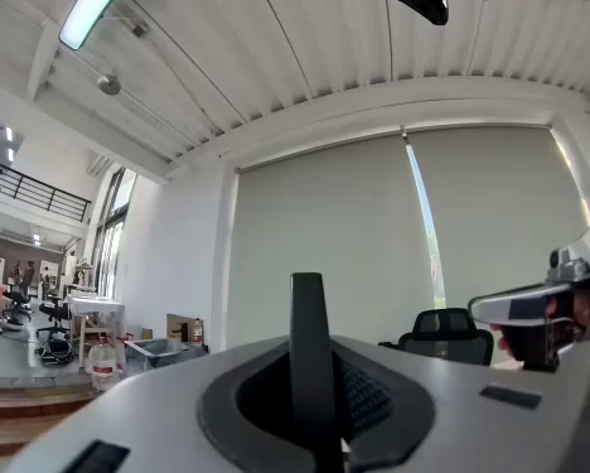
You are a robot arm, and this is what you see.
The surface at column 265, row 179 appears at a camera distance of 1.92 meters.
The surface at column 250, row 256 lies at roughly 1.74 meters from the camera.
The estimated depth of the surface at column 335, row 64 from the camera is 1.23 meters.
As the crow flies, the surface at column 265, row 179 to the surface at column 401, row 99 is 1.49 meters.
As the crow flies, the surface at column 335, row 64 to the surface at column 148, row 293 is 3.10 meters.
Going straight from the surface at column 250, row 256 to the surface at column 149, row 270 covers 1.50 meters.
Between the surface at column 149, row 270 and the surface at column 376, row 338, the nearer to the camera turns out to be the surface at column 376, row 338.
